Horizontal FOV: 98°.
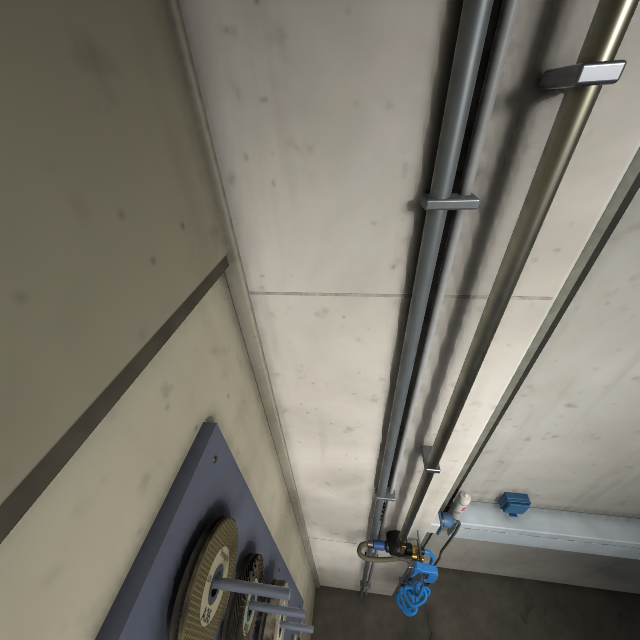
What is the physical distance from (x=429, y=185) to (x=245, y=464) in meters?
0.542

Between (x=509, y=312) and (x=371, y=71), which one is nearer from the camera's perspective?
(x=371, y=71)

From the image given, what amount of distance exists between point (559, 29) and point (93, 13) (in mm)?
357

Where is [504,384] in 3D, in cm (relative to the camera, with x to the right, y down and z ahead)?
(33.0, 11.5, 49.7)

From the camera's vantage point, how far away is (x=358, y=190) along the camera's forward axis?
330 millimetres

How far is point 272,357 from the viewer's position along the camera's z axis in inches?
20.64

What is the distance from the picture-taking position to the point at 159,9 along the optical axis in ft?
0.779

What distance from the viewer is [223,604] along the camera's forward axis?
0.338m

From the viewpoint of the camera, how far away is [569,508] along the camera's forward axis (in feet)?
3.633

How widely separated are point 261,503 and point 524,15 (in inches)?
32.73

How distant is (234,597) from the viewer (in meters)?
0.403

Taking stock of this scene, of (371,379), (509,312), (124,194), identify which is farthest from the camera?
(371,379)

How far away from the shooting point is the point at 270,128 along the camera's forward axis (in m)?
0.303

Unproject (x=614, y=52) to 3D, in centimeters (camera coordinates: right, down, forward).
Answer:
(21.7, -19.7, 20.4)

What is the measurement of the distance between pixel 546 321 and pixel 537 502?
3.341 ft

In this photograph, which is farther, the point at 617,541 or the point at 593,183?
the point at 617,541

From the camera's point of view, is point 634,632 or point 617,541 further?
point 634,632

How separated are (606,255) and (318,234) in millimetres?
541

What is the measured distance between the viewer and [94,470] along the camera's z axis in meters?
0.214

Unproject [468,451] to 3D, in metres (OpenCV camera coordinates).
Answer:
(0.343, 0.303, 0.640)

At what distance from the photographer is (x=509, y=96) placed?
26.5 cm

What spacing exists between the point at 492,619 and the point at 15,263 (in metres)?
2.561

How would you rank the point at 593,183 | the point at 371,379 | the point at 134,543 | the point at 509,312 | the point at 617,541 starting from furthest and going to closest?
the point at 617,541 → the point at 371,379 → the point at 509,312 → the point at 593,183 → the point at 134,543
